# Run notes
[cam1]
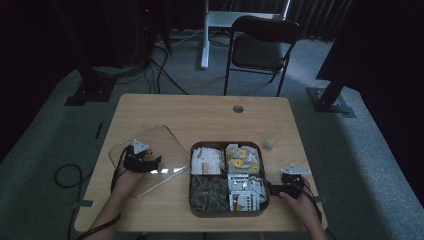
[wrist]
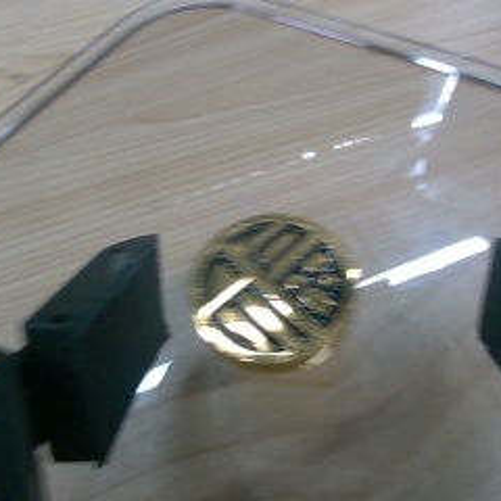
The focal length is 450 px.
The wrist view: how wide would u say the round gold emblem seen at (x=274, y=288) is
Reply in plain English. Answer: The estimated width of the round gold emblem seen at (x=274, y=288) is 3.1cm.
